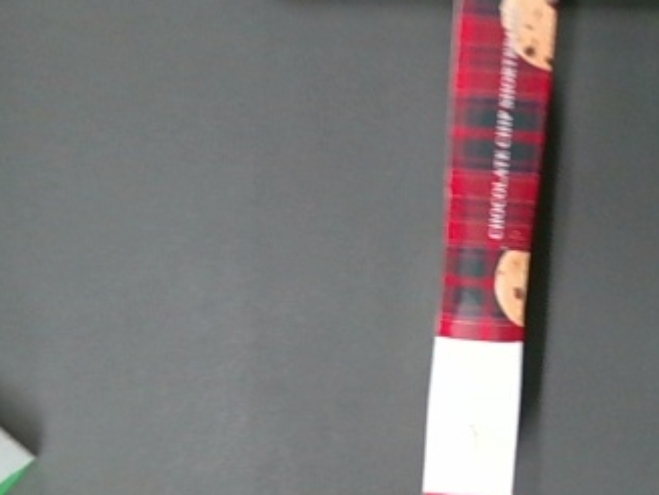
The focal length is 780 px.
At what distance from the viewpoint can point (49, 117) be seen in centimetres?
42.5

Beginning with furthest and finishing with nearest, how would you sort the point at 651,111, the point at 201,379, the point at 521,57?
1. the point at 201,379
2. the point at 651,111
3. the point at 521,57

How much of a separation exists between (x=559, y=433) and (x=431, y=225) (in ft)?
0.439

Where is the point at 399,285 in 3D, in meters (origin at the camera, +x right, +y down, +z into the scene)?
(0.038, 0.021, 0.412)

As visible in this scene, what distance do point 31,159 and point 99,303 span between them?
0.083m

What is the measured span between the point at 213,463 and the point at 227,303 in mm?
92

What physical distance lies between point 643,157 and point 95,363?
12.35 inches

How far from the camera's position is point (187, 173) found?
420 mm

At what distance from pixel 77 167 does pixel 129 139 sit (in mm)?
32

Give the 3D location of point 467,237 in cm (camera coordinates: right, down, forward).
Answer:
(5.8, -0.4, 32.1)

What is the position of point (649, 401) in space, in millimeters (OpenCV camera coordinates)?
(173, 83, 401)

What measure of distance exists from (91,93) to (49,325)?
12.7 centimetres

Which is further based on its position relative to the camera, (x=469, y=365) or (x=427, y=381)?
(x=427, y=381)

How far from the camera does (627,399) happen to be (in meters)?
0.403

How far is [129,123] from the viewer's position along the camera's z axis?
0.421 m

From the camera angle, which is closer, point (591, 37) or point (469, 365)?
point (469, 365)

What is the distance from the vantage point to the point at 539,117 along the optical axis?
316 mm

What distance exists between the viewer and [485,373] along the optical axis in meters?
0.327

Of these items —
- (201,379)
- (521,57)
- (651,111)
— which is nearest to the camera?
(521,57)

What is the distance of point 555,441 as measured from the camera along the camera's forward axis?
410mm

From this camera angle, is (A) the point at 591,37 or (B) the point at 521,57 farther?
(A) the point at 591,37

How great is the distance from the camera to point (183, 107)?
41.7cm

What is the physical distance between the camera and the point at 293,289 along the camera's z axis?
419 millimetres
